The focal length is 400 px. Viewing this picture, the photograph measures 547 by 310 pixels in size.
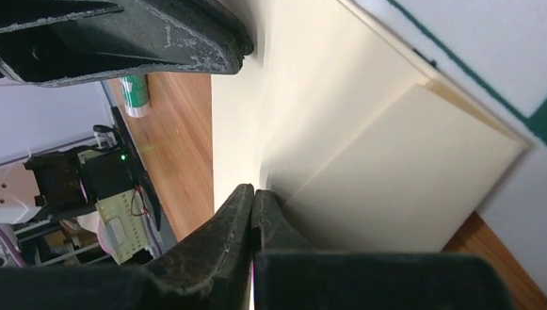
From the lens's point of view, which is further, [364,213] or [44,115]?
[44,115]

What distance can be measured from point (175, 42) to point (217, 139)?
73mm

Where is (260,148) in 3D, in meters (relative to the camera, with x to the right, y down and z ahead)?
(-0.005, -0.002, 0.141)

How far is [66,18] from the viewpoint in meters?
0.117

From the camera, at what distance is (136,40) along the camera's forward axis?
122mm

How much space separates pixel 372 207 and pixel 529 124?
43mm

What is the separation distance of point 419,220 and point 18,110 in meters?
0.885

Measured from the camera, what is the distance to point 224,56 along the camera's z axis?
0.374 ft

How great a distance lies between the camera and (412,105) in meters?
0.070

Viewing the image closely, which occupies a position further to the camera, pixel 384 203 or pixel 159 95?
pixel 159 95

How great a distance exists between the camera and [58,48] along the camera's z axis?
0.455 feet

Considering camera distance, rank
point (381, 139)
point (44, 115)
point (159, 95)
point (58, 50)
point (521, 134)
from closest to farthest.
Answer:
point (521, 134) < point (381, 139) < point (58, 50) < point (159, 95) < point (44, 115)

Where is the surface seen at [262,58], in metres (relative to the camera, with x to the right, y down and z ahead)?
(-0.003, -0.028, 0.118)

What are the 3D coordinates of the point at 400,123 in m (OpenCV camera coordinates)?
(0.023, -0.006, 0.075)

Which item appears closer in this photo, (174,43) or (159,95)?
(174,43)

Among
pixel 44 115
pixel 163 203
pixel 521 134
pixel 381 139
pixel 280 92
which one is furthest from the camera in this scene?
pixel 44 115

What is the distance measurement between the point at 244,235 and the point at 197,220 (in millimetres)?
219

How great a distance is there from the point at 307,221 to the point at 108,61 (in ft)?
0.275

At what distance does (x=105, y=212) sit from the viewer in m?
0.840

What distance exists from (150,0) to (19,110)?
32.47 inches

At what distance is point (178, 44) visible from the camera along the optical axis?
11.6 centimetres

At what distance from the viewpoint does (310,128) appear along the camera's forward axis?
0.345ft

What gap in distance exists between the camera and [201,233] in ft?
0.328
